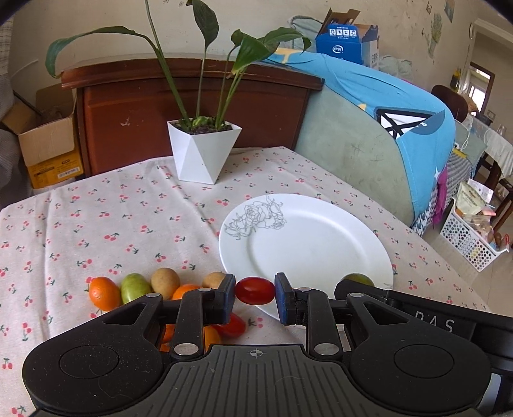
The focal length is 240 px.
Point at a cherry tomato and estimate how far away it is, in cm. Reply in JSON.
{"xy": [252, 290], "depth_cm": 13.7}
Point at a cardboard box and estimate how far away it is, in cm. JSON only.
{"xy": [340, 38], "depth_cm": 46.5}
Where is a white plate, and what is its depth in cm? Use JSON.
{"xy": [308, 239], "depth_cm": 28.6}
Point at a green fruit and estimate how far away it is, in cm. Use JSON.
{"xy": [134, 285], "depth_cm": 17.1}
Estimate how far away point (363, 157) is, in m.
0.44
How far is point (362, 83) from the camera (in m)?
0.38
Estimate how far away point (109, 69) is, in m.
0.22
